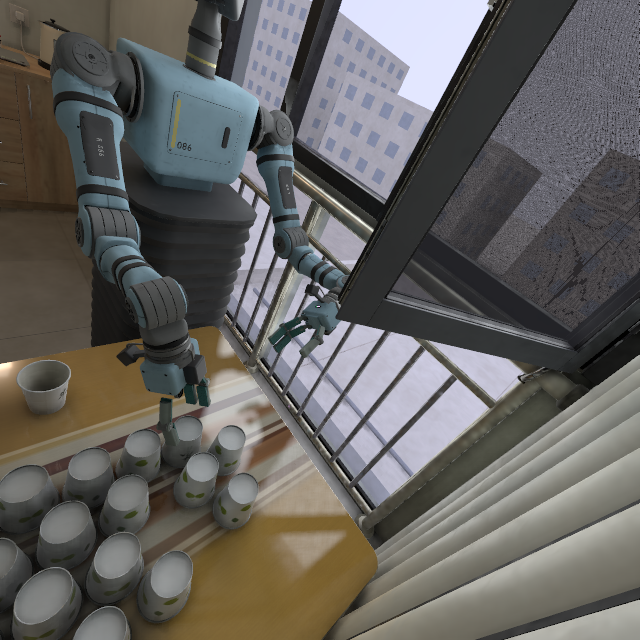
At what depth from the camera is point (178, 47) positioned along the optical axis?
5.229 ft

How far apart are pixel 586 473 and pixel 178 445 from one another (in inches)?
22.76

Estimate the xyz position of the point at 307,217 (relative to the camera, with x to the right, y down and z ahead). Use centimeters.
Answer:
(-4.2, -34.8, 110.9)

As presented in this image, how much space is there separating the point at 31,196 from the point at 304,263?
7.465ft

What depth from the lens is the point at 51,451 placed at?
0.552m

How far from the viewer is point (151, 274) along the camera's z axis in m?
0.465

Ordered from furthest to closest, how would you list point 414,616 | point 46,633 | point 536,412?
point 536,412 → point 46,633 → point 414,616

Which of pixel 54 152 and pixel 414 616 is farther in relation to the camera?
pixel 54 152

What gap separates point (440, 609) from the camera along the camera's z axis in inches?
11.24

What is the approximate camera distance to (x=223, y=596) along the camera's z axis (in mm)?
499

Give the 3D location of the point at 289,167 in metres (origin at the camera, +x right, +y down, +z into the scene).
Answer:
(-0.084, -0.418, 0.896)

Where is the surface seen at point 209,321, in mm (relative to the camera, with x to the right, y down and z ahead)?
(-336, 5, 994)

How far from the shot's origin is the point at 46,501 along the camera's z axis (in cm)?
46.5

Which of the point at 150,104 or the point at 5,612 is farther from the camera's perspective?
the point at 150,104

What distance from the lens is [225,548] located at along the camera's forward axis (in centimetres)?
54.6

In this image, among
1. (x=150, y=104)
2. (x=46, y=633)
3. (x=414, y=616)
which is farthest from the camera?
(x=150, y=104)

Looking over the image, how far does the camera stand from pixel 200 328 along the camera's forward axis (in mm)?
908

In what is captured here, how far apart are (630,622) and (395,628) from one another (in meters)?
0.270

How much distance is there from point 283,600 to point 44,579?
0.333 m

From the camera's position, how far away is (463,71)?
0.330 m

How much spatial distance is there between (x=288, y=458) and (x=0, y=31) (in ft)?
9.480

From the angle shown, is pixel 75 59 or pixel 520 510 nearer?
pixel 520 510

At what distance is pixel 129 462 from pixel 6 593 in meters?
0.182
